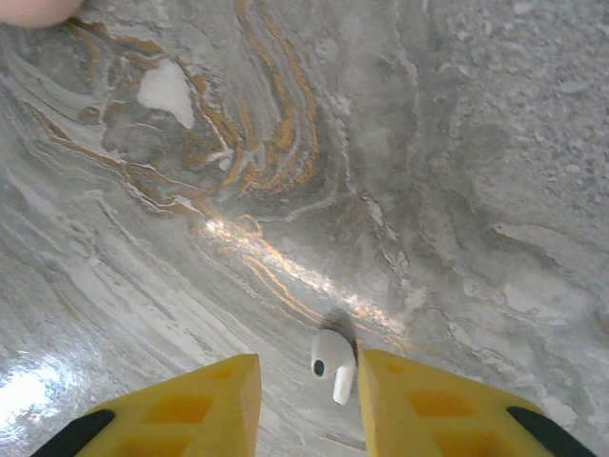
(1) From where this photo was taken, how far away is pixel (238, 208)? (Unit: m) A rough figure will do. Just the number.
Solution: 0.13
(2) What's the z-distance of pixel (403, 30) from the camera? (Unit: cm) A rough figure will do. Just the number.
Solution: 10
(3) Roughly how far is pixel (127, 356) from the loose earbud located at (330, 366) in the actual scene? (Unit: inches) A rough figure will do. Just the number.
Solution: 4
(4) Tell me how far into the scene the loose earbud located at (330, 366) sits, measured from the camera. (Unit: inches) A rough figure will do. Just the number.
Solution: 5
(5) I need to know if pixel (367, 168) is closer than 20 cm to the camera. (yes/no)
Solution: yes
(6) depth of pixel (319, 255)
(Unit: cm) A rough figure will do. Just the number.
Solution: 13
